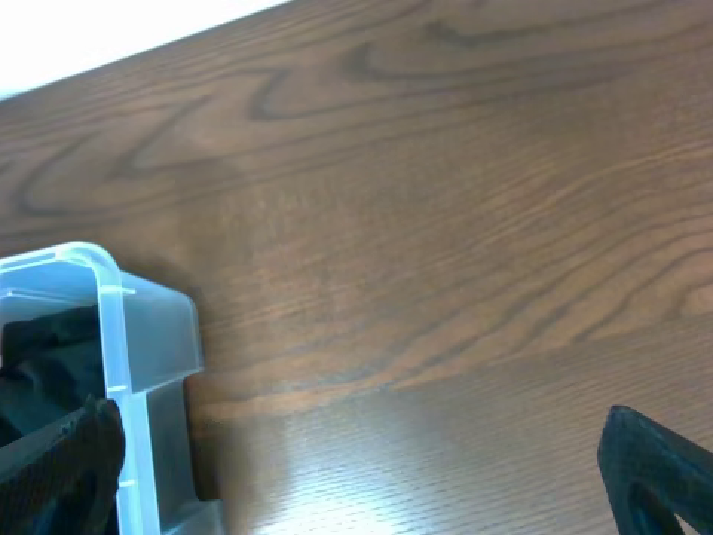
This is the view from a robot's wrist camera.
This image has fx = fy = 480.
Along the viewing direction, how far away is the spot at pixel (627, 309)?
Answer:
35.4 centimeters.
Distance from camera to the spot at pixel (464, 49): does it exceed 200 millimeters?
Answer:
Yes.
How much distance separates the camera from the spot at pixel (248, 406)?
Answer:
38.9 centimeters.
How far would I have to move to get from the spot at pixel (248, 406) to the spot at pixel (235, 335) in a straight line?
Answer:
5.8 centimeters.
